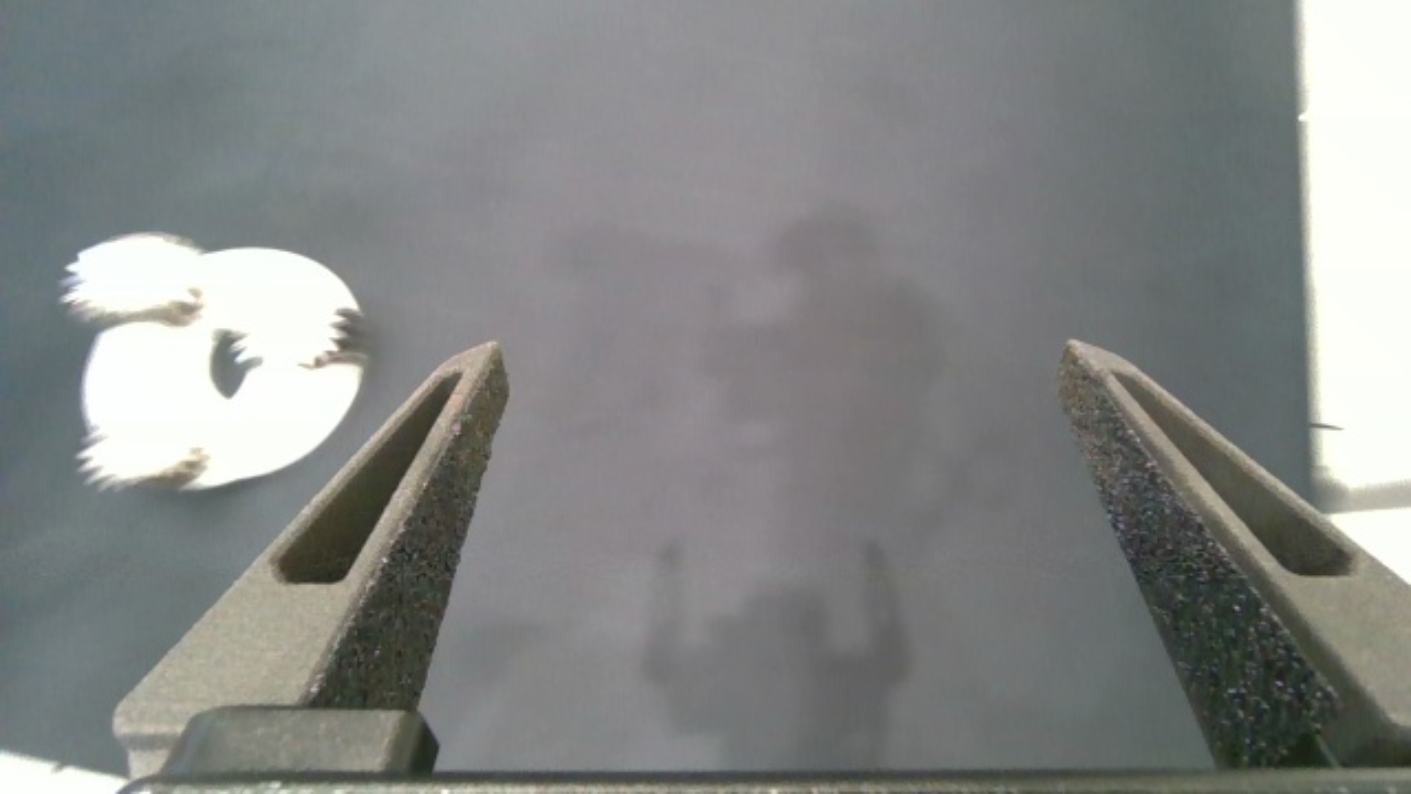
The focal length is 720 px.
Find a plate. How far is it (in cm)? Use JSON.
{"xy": [278, 420], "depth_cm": 40.2}
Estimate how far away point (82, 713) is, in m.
0.374
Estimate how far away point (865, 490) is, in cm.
38.2
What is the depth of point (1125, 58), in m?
0.436
